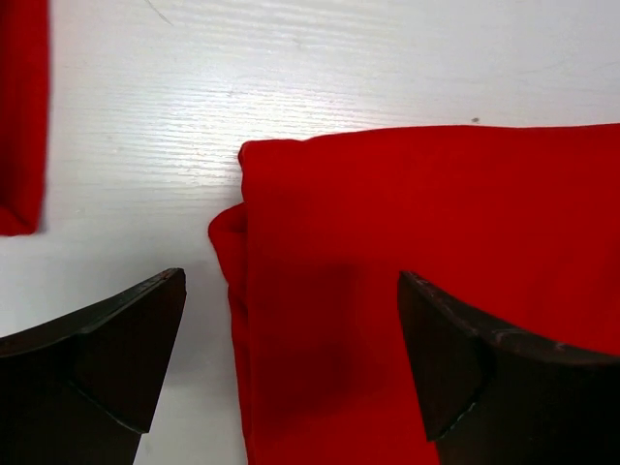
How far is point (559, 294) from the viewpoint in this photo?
0.700ft

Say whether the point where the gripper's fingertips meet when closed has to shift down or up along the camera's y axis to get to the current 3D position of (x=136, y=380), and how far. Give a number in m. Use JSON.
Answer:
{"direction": "down", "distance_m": 0.025}

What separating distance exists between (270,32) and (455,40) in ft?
0.336

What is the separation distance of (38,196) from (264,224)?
0.111m

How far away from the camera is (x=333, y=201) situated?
18.3cm

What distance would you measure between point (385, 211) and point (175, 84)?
0.122 m

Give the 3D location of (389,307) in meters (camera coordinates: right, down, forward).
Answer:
(0.045, 0.037, 0.196)

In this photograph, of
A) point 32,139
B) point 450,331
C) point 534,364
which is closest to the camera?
point 534,364

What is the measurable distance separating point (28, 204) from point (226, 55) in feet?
0.393

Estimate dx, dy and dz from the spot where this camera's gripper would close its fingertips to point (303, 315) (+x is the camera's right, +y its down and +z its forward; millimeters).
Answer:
(6, 22, 39)

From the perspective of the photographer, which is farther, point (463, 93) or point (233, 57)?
point (463, 93)

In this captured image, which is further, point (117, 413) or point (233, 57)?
point (233, 57)

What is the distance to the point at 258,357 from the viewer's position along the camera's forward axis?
0.185 meters

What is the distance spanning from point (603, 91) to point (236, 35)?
0.713ft

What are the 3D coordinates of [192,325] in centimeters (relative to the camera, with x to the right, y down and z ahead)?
(-6.0, 4.9, 20.6)

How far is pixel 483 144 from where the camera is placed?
0.198 m

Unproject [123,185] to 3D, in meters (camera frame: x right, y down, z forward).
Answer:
(-0.091, -0.026, 0.192)

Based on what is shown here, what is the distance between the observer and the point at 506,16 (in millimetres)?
211

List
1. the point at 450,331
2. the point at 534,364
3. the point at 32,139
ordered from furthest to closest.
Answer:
the point at 32,139
the point at 450,331
the point at 534,364

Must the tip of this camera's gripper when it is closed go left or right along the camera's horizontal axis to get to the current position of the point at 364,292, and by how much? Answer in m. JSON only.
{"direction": "right", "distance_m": 0.037}

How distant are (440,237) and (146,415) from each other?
154mm

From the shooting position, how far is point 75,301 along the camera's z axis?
195 millimetres

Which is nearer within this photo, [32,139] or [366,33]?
[32,139]

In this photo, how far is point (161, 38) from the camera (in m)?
0.186

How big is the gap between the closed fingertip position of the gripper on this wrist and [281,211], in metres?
0.042

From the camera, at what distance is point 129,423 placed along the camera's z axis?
105mm

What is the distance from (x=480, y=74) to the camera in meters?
0.213
